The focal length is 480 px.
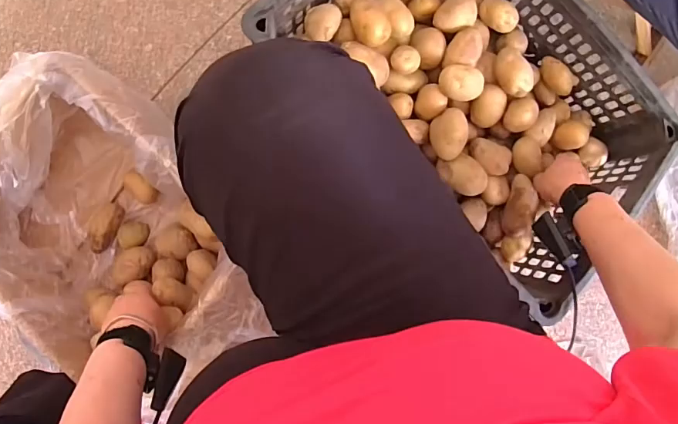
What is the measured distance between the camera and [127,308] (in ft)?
1.672

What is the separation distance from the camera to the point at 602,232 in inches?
16.94

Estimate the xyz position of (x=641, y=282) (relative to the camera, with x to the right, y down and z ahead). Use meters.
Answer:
(0.268, 0.060, 0.355)

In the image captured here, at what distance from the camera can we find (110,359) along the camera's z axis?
40.2 cm

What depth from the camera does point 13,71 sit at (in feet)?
1.698

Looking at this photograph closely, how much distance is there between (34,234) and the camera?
0.670m

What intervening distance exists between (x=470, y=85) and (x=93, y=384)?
538 mm

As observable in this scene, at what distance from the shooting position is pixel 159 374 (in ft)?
1.518

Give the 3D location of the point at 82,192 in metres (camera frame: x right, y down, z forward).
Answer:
(-0.415, -0.035, 0.691)

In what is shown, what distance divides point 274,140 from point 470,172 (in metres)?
0.389

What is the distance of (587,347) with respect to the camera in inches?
30.25

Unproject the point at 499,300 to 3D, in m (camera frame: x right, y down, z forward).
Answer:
(0.125, 0.068, 0.350)

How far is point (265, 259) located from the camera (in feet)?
1.014

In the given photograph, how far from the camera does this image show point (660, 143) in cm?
55.1

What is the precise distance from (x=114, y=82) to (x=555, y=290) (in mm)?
614
